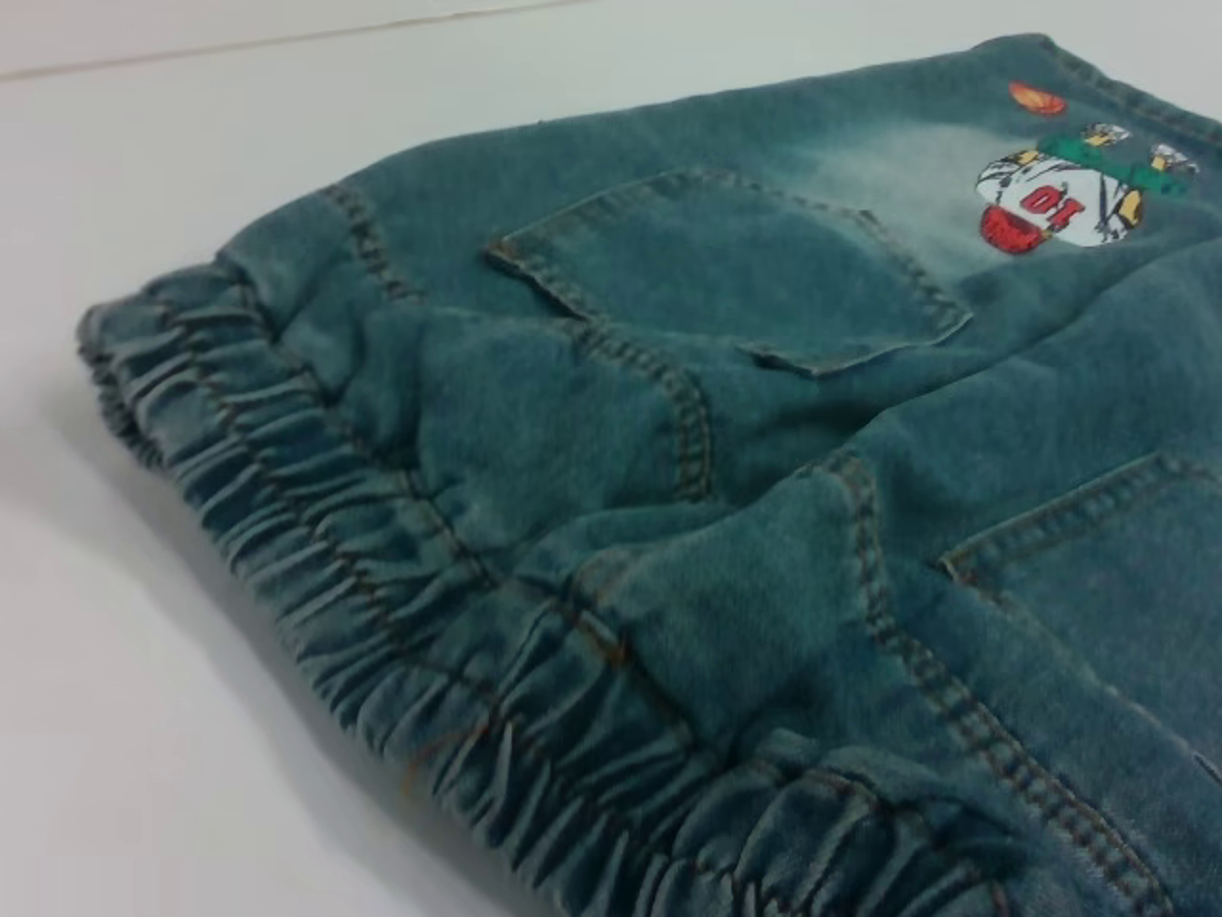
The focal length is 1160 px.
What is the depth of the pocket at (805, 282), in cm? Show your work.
Physical span ~ 13.8 cm
Edge pixels: (546, 218), (965, 323)
Span in pixels = sqrt((965 - 546)**2 + (323 - 218)**2) = 432 px
Distance from the camera = focal length * physical span / span in pixels = 1160 * 13.8 / 432 = 37.1 cm
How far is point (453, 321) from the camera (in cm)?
31.5
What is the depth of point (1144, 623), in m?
0.288
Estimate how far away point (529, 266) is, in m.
0.354
